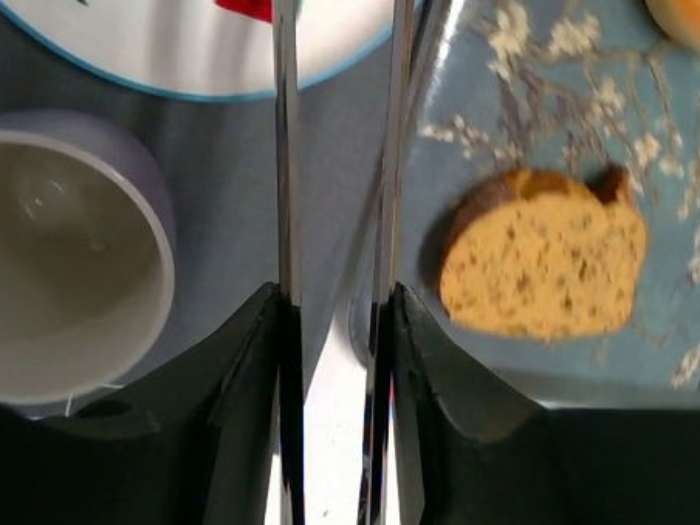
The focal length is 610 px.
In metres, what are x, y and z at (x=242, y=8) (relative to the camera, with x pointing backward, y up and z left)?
(-0.242, 0.104, 0.044)

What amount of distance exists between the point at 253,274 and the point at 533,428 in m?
0.253

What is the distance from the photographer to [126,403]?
0.078 m

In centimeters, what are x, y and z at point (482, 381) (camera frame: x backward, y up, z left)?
(-8.8, -1.7, -1.9)

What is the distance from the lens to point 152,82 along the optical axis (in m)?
0.236

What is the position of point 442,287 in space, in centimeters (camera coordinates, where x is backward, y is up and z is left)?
(-29.4, -1.2, -4.5)

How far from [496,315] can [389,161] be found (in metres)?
0.095

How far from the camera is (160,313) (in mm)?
185

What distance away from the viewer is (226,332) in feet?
0.362

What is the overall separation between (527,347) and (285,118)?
19.2cm

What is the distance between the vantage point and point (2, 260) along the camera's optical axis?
0.218 meters

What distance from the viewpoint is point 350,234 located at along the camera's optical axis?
0.289 m

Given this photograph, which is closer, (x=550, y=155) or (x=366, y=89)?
(x=366, y=89)

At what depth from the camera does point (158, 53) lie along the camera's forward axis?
0.239 metres

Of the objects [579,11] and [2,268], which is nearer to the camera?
[2,268]

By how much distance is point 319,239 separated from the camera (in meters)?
0.286

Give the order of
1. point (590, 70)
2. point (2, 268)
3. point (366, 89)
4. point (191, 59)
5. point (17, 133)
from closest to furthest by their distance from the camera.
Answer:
point (17, 133)
point (2, 268)
point (191, 59)
point (366, 89)
point (590, 70)

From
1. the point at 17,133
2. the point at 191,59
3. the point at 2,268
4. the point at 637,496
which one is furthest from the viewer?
the point at 191,59

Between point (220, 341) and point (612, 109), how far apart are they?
0.879 ft

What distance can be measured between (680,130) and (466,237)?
5.49 inches

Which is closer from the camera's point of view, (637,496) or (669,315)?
(637,496)

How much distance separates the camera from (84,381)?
0.613 ft

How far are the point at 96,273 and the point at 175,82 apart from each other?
8.4 cm
